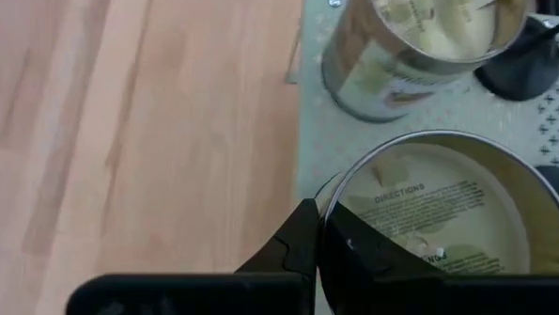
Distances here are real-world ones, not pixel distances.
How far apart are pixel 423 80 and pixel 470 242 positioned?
0.255 ft

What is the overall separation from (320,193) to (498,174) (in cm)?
10.3

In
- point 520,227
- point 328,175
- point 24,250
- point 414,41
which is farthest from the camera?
point 24,250

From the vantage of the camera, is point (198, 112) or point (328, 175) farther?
point (198, 112)

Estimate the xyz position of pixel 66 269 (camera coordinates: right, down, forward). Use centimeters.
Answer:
(-22.3, 11.7, 32.0)

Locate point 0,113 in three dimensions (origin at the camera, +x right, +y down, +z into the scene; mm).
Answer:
(-307, -49, 339)

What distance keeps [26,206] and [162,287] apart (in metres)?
0.389

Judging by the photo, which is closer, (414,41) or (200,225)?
(414,41)

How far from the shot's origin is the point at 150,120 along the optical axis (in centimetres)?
34.8

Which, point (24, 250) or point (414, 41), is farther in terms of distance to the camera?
point (24, 250)

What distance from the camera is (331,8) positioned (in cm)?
23.5

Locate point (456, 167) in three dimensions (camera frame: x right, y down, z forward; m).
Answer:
(0.075, 0.004, 0.127)

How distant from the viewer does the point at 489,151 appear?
0.118m

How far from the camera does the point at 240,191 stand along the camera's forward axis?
344 mm

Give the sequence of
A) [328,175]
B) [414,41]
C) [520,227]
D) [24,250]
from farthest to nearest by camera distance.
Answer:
1. [24,250]
2. [328,175]
3. [414,41]
4. [520,227]

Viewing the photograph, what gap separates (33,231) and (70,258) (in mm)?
49

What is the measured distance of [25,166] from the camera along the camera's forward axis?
333 millimetres

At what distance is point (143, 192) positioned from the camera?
1.103 ft

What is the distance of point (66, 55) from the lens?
0.353 meters

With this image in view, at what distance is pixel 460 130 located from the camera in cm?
22.1

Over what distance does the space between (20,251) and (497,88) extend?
0.468m

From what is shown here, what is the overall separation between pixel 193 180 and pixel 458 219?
0.903ft

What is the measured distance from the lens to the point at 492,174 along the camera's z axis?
4.89 inches
